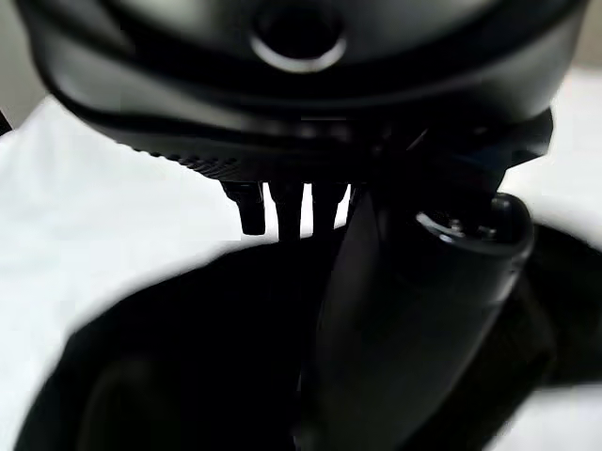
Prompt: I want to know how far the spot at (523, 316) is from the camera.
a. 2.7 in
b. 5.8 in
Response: b. 5.8 in

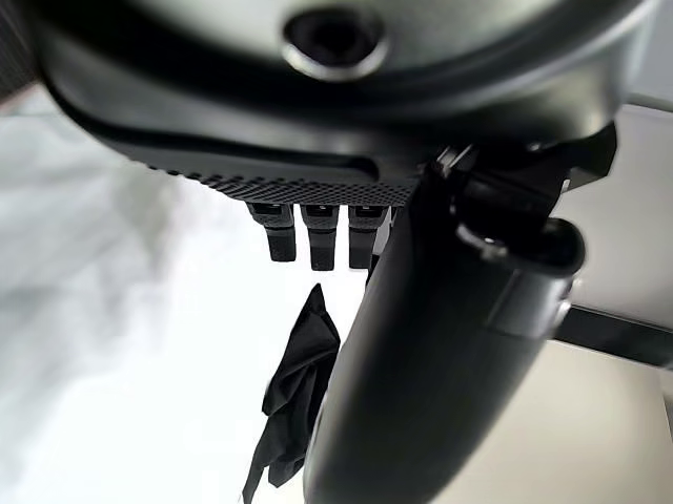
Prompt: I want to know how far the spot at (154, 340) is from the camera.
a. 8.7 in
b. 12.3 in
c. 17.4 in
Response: a. 8.7 in

